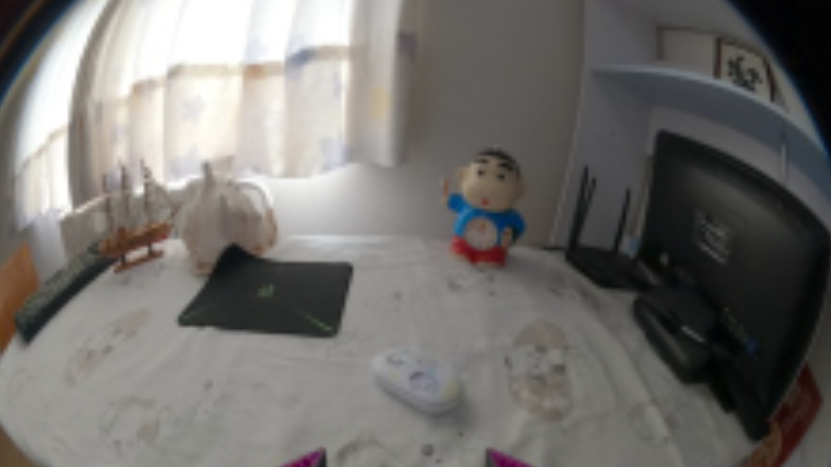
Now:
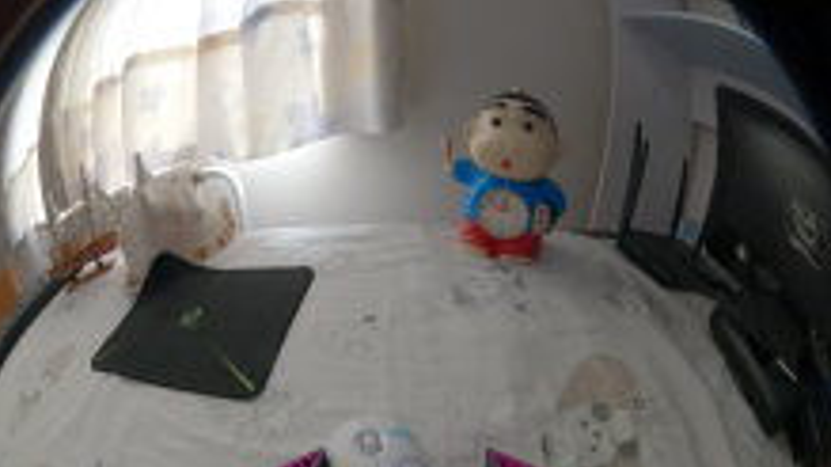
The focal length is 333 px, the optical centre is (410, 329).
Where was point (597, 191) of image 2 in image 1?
[557, 215]
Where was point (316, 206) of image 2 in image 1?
[331, 219]
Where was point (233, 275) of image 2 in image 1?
[291, 265]
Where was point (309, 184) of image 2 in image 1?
[326, 200]
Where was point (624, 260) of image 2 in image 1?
[569, 266]
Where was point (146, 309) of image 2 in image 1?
[220, 285]
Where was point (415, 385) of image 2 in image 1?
[430, 329]
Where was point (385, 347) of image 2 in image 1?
[410, 310]
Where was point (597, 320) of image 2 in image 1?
[542, 303]
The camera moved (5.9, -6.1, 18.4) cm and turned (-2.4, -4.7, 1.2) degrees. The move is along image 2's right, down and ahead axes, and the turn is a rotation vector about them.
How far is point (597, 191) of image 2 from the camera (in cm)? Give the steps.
Same point in image 1: (557, 215)
Lens distortion: too large to triangulate
Estimated depth ~ 62.7 cm
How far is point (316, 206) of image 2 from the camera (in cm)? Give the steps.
Same point in image 1: (331, 219)
Lens distortion: too large to triangulate
Estimated depth ~ 72.3 cm
